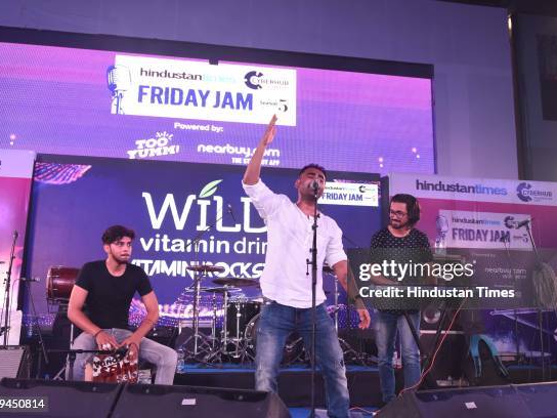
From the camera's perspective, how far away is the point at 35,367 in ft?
19.3

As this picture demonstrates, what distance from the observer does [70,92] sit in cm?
797

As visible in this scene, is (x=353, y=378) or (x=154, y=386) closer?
(x=154, y=386)

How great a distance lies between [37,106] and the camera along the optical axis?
26.0ft

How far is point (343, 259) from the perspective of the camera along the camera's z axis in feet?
13.1

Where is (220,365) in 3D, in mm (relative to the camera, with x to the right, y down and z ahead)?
(-616, 1665, 6206)

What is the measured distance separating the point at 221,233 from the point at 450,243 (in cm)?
305

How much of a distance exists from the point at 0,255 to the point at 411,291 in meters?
5.41

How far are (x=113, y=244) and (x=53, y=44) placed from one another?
16.3ft

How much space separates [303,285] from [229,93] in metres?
5.21

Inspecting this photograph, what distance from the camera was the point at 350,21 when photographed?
9181 mm

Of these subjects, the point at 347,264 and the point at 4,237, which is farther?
the point at 4,237

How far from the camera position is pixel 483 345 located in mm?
5646

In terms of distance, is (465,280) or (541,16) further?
(541,16)

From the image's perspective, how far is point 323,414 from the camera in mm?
4494

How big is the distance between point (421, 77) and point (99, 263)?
6.30 m

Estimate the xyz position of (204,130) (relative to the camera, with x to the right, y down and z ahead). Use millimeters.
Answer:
(-1036, -1094, 8133)

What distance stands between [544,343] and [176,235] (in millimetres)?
4897

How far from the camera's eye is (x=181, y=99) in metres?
8.14

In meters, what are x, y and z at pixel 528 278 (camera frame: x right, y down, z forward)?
(1.91, 0.53, 4.39)

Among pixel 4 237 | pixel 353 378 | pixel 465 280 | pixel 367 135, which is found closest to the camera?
pixel 465 280

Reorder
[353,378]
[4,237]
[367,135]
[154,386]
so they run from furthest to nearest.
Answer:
[367,135], [4,237], [353,378], [154,386]

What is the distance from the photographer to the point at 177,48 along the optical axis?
331 inches
